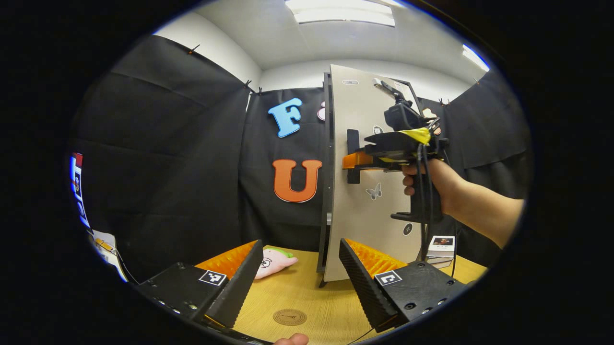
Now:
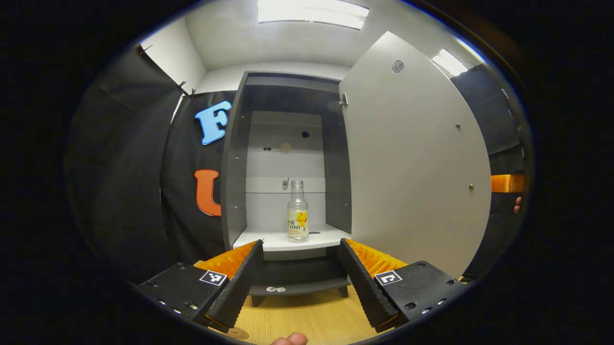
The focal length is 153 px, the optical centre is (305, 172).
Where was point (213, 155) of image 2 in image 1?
[291, 146]
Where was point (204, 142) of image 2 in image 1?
[280, 135]
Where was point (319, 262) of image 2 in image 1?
hidden
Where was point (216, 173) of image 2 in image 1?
[294, 163]
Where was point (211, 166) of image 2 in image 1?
[290, 156]
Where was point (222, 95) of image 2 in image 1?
[290, 92]
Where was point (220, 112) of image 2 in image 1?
[293, 108]
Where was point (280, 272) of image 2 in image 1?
hidden
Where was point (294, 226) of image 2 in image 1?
hidden
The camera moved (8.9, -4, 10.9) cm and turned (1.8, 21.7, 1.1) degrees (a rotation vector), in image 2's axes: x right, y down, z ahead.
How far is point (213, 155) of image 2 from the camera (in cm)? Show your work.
In image 1: (291, 146)
Lens distortion: too large to triangulate
Depth by eye ~ 79.9 cm
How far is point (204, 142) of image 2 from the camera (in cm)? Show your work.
In image 1: (280, 135)
Lens distortion: too large to triangulate
Depth by eye ~ 80.7 cm
